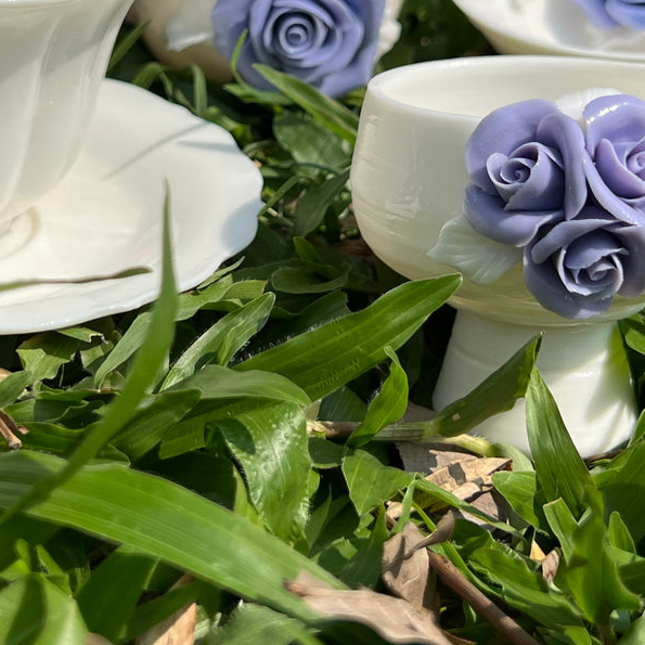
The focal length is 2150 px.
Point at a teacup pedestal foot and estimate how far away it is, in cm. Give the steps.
Pixel: (562, 370)
Edge pixels: (447, 352), (635, 401)
Size in the image = √((635 − 447)² + (401 − 352)²) = 194 px
True size ≈ 3.7 cm
Distance = focal length × true size ÷ size in the image = 2150 × 3.7 ÷ 194 = 41.0 cm
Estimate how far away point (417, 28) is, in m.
0.55
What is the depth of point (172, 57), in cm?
52.9
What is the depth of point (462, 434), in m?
0.40
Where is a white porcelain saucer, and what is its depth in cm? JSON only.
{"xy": [33, 249], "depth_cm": 44.0}
